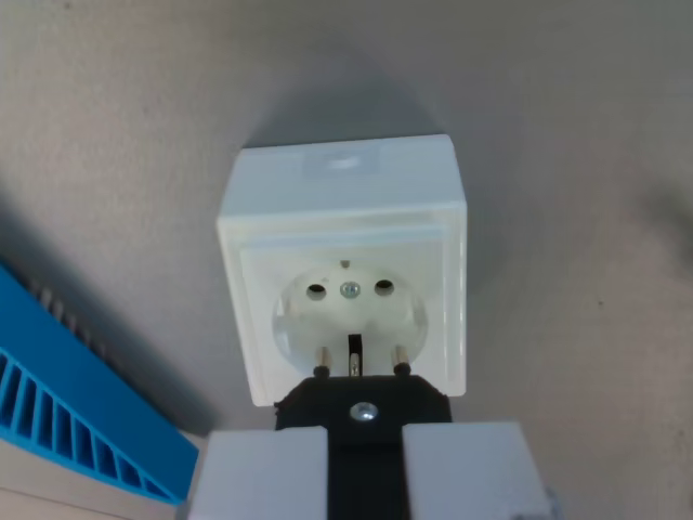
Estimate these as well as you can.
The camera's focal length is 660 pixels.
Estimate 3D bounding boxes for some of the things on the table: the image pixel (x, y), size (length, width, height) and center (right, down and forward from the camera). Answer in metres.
white power socket: [325, 244]; [0.060, 0.057, 0.051]; [0.002, 0.000, 0.188] m

